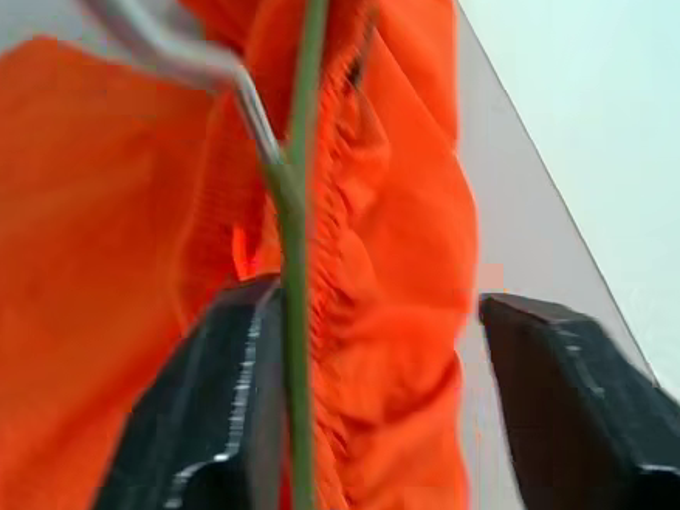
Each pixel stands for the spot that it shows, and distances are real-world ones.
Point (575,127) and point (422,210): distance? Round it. 16 cm
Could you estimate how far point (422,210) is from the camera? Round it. 22 cm
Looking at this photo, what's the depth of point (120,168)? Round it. 23 cm
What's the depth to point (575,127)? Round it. 33 cm
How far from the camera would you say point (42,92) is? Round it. 24 cm
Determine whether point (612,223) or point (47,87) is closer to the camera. point (47,87)
